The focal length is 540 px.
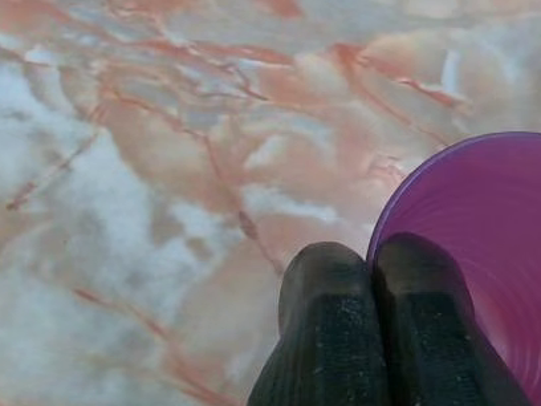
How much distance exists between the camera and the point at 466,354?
6.1 centimetres

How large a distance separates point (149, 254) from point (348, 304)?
0.433 ft

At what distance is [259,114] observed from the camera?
0.764ft

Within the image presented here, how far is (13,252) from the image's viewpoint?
0.620ft

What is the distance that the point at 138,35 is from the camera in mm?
251

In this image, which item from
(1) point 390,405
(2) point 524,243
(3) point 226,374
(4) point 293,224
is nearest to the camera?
(1) point 390,405

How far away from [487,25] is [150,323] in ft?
0.756

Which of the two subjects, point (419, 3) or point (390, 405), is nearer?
point (390, 405)

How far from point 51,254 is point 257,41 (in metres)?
0.133

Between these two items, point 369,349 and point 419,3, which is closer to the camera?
point 369,349

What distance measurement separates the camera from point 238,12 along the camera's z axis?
0.266 m

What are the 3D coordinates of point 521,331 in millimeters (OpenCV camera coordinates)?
(73, 38, 149)

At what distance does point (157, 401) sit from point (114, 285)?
0.042 metres

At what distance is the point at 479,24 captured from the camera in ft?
0.932

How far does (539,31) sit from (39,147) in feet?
0.839

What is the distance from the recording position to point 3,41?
0.240m

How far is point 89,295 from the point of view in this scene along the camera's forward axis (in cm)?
18.3

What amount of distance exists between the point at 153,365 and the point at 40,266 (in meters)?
0.052

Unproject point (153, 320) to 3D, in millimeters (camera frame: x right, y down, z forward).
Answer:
(-38, 39, 181)

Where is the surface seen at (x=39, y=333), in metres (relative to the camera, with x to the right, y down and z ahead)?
(-0.072, 0.041, 0.175)

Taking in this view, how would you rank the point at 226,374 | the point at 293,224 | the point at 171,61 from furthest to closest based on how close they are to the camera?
the point at 171,61 > the point at 293,224 > the point at 226,374

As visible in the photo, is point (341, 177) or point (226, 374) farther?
point (341, 177)

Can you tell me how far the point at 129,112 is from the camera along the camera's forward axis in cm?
22.6
